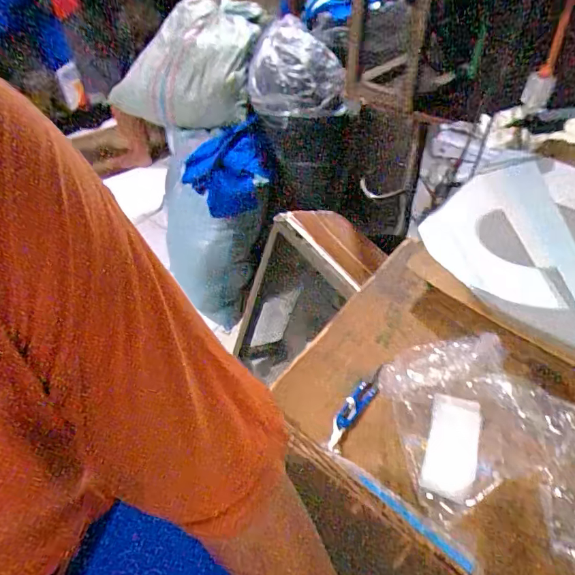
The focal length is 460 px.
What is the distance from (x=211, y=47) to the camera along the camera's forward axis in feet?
5.633

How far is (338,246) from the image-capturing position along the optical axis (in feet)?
4.283

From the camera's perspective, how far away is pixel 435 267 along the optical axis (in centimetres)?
78.5

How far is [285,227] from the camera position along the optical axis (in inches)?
49.65

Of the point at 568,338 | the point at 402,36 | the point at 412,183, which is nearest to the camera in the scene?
the point at 568,338

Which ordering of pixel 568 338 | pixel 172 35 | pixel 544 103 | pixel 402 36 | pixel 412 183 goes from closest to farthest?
1. pixel 568 338
2. pixel 544 103
3. pixel 402 36
4. pixel 412 183
5. pixel 172 35

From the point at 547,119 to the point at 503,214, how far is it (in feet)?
1.450

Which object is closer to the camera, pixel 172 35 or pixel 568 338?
pixel 568 338

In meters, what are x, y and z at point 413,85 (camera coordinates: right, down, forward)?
(0.388, -0.623, 1.432)

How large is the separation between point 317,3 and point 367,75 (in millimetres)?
702

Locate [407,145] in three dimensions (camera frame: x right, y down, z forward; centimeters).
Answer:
(40.7, -48.1, 157.1)

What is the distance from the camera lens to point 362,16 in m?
1.634

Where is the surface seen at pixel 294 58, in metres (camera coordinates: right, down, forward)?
(0.024, -0.752, 1.528)

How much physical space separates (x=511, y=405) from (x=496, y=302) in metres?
0.186

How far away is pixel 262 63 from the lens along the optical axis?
1.605 m

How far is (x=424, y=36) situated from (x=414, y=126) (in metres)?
0.260

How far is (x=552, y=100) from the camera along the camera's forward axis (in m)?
1.047

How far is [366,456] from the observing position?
24.74 inches

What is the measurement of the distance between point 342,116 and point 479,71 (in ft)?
1.438

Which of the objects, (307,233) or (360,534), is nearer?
(360,534)

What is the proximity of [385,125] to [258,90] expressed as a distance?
1.465 feet

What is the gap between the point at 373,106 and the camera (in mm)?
1507

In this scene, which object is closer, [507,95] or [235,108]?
[507,95]
